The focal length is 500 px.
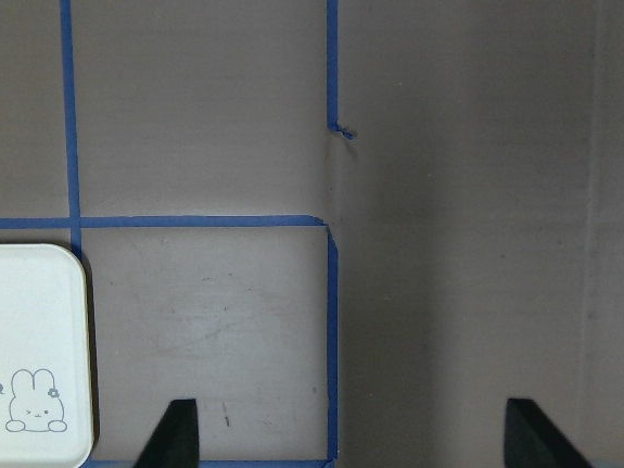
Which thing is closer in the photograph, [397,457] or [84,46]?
[84,46]

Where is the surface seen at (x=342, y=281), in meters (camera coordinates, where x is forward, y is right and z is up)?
(0.473, 0.029, -0.045)

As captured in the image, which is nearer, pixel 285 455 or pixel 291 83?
pixel 291 83

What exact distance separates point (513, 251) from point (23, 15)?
0.495m

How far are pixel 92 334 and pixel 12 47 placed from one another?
0.894 ft

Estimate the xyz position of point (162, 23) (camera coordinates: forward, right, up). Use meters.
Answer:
(0.448, -0.134, 0.188)

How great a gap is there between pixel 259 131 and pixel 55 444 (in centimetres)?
36.0

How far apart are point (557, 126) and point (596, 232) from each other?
0.347 ft

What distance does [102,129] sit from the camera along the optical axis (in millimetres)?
460

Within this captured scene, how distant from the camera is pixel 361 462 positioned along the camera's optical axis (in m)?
0.493

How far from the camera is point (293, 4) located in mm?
445

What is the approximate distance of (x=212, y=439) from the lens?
49.2 cm

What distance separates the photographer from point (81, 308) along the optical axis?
47.6cm

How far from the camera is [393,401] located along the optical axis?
0.486m

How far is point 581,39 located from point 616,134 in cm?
9.2

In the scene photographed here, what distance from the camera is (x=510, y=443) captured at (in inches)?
5.64

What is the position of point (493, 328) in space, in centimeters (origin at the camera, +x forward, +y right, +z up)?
(47.7, 17.2, -9.0)

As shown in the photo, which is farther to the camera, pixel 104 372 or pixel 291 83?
pixel 104 372

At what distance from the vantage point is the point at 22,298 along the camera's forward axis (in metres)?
0.476

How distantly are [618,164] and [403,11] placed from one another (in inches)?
9.51

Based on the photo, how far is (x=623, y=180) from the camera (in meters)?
0.460
